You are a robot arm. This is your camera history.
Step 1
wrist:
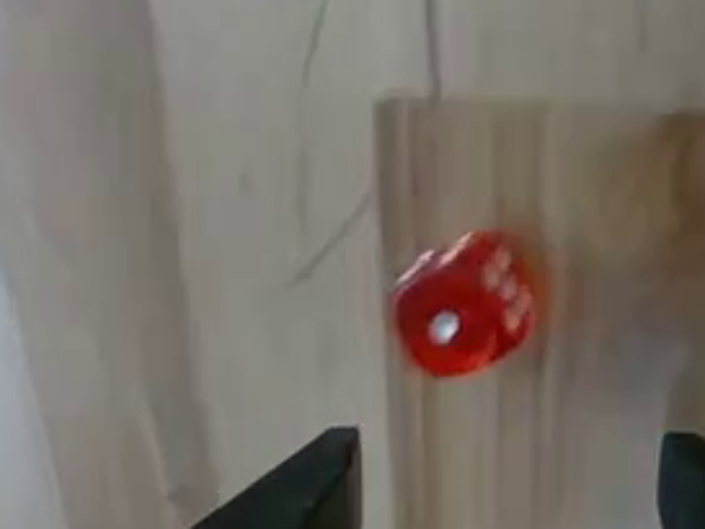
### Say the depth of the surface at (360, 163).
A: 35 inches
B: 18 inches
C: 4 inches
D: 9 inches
C

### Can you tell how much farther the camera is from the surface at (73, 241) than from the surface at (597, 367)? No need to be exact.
1 inch

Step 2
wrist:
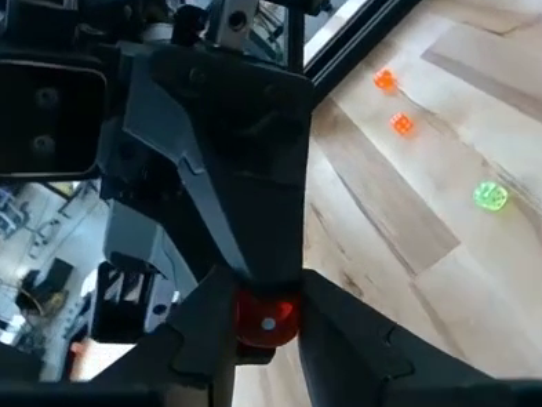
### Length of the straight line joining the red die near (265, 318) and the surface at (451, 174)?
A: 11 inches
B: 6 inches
A

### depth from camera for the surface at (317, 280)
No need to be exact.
4 inches

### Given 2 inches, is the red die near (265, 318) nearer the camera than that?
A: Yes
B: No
B

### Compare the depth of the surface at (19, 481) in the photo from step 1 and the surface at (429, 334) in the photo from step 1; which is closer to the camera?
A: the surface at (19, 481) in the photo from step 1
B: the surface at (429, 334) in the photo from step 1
B

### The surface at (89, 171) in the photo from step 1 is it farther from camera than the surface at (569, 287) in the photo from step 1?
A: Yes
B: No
A

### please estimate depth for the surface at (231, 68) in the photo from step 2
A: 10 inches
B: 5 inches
B

